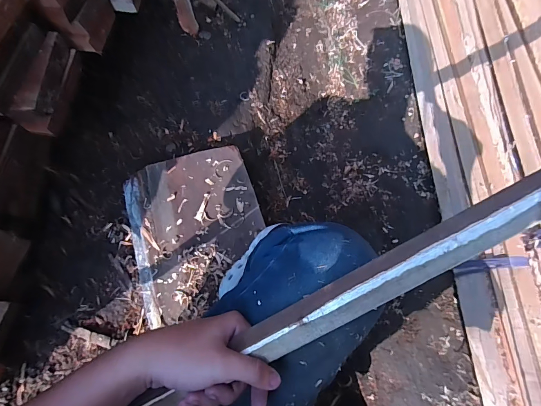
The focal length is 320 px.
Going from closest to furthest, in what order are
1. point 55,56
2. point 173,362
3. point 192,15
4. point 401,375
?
point 173,362
point 55,56
point 401,375
point 192,15

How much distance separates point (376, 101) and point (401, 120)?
10.4 cm

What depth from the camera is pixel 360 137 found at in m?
1.027

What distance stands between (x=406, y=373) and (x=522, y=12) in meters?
0.890

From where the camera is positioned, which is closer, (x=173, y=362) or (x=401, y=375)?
(x=173, y=362)

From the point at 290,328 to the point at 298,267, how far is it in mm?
62

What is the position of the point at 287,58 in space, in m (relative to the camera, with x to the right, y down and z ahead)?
(0.061, -0.519, 1.136)

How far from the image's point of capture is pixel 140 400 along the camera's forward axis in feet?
0.928

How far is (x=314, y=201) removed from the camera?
101.4 cm

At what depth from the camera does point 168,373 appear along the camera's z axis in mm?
257

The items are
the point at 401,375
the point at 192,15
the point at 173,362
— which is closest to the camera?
the point at 173,362

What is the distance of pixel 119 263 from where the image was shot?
815 mm

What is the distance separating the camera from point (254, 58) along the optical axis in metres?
1.039

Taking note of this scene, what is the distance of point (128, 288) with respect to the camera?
81.7 centimetres

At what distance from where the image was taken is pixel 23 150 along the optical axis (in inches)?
27.56

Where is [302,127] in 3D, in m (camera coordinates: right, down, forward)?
(0.106, -0.256, 1.084)

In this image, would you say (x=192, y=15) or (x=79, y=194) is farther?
(x=192, y=15)

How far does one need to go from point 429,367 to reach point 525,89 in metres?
0.678

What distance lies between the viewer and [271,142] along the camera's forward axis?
101.8cm

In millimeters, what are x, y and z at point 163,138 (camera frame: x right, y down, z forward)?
(-316, -192, 938)

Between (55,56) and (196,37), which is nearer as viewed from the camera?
(55,56)

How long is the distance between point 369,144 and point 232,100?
1.475 ft

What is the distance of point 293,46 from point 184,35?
388mm
